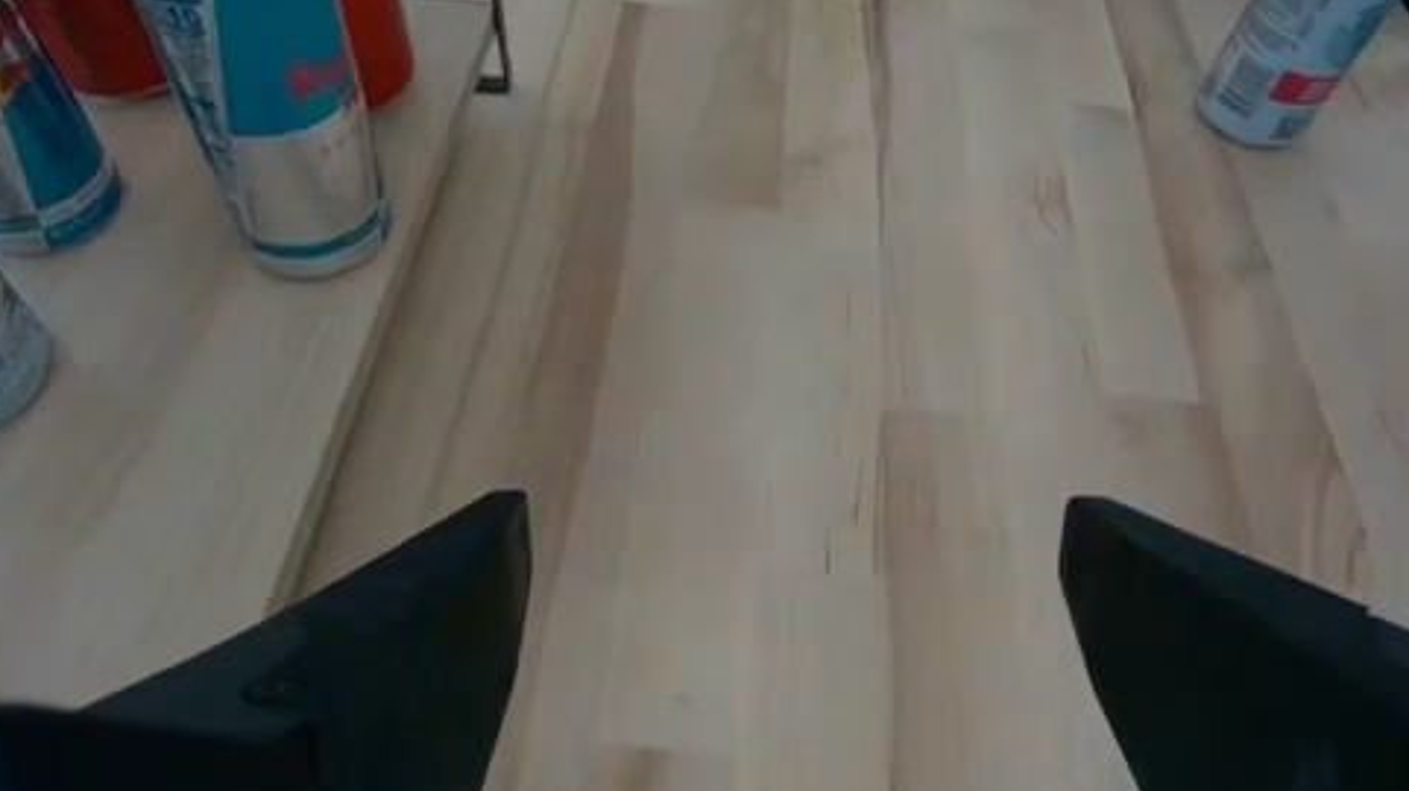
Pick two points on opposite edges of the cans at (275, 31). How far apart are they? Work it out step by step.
Actual size ≈ 5.2 cm
Edge pixels: (171, 79), (339, 3)
Size in the image = √((339 − 171)² + (79 − 3)²) = 184 px
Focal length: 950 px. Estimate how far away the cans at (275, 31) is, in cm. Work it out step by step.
Depth = focal length × actual size ÷ size in the image = 950 × 5.2 ÷ 184 = 26.8 cm
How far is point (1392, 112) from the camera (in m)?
0.518
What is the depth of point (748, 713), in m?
0.301
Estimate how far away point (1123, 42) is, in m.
0.538
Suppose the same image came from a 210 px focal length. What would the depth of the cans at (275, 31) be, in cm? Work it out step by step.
Depth = focal length × actual size ÷ size in the image = 210 × 5.2 ÷ 184 = 5.9 cm
